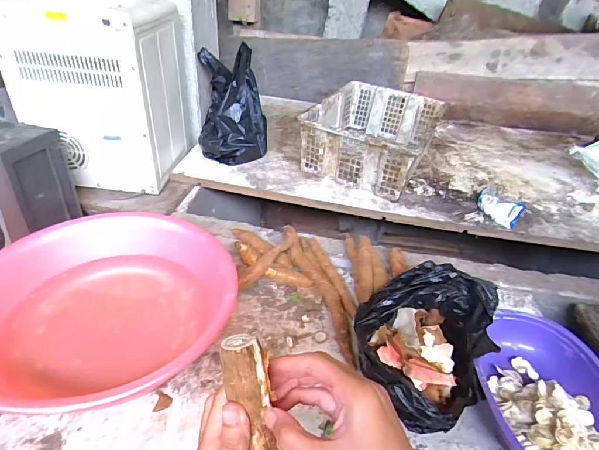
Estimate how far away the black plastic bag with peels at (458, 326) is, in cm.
65.0
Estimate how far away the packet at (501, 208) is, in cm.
99.2
